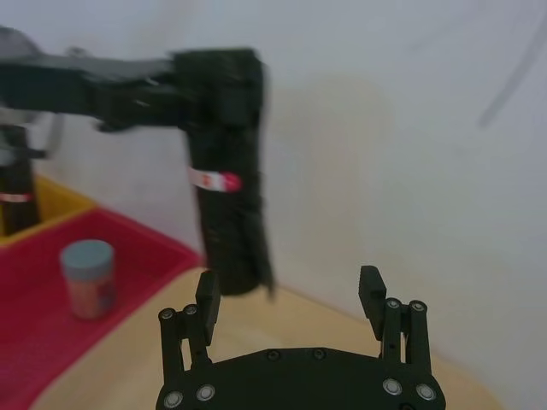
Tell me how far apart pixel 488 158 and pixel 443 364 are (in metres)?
0.20

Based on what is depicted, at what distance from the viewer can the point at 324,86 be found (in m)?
0.29

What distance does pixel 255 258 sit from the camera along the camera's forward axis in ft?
0.68

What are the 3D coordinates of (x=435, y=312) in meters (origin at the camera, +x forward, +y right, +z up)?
(0.321, 0.154, -0.103)

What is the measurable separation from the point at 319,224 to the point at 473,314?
0.16 m

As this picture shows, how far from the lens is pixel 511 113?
9.41 inches

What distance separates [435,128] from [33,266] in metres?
0.46

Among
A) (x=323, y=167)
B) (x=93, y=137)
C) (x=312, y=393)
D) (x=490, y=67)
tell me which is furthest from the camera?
(x=93, y=137)

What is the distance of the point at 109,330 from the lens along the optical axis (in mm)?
295

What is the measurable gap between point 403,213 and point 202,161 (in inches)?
7.89

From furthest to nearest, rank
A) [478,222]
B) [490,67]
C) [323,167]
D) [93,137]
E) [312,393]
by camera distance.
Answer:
[93,137] → [323,167] → [478,222] → [490,67] → [312,393]

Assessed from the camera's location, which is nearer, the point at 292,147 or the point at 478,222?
the point at 478,222

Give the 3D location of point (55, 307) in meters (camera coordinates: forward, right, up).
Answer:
(0.382, -0.252, -0.119)

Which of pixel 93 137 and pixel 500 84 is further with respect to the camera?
pixel 93 137

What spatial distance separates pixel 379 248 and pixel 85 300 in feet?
1.04

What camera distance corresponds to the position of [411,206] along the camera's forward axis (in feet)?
0.98

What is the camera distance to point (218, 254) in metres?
0.20

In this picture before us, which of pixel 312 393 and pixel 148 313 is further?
pixel 148 313

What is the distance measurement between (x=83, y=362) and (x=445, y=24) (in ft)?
1.24

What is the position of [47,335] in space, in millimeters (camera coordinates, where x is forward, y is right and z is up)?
(352, -241, -138)

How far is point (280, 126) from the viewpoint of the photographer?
0.33m

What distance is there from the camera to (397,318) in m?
0.14

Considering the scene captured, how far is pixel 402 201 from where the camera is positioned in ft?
0.98
